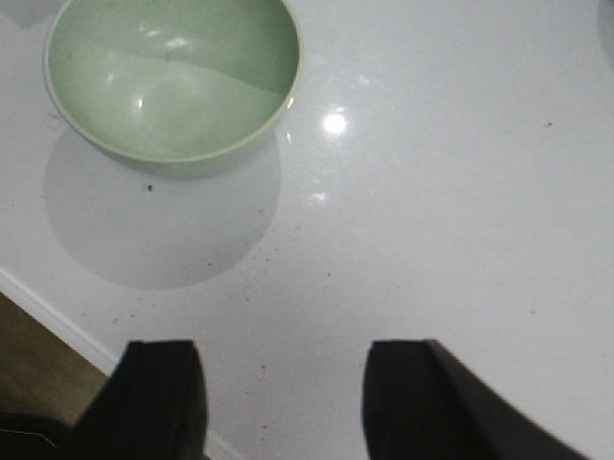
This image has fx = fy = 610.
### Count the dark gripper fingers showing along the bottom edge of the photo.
Two

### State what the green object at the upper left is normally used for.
Holding food

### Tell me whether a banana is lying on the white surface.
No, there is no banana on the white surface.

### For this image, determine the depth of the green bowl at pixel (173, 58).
364 mm

